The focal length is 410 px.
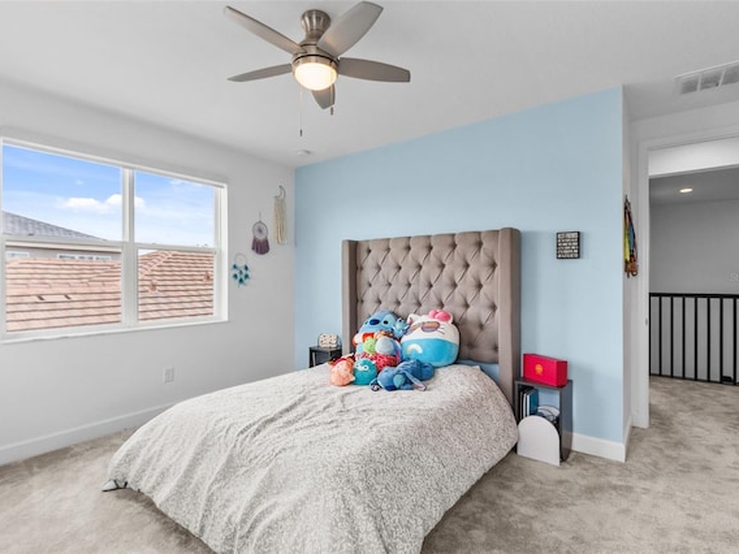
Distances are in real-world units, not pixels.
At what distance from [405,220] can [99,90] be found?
248cm

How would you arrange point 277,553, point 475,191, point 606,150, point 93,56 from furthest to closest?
point 475,191 > point 606,150 > point 93,56 > point 277,553

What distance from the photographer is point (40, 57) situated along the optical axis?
229 centimetres

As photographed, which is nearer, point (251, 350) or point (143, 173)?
point (143, 173)

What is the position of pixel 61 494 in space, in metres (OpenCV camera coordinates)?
(-1.71, 1.21, 2.24)

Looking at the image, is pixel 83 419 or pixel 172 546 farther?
pixel 83 419

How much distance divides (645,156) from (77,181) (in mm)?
4452

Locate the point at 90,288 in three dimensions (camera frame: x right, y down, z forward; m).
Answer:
(-2.15, 0.09, 3.11)

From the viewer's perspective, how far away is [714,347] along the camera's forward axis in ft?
18.4

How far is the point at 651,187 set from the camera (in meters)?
5.21

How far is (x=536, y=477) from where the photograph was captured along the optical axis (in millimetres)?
2495

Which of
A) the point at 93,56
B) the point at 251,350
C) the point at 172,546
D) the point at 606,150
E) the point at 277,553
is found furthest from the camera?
the point at 251,350

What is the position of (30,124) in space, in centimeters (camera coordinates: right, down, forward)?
(-229, -103, 271)

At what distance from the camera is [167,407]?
3462mm

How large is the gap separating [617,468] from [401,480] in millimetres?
1734

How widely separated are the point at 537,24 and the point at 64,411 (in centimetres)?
381

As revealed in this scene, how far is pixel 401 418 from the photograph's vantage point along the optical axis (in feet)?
6.64

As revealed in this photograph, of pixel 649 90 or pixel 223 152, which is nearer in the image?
pixel 649 90

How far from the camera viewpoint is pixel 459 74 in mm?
2543

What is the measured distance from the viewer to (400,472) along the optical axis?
5.68ft

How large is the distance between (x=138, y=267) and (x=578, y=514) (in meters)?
3.51

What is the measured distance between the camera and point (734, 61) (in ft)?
7.94

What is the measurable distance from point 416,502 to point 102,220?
121 inches
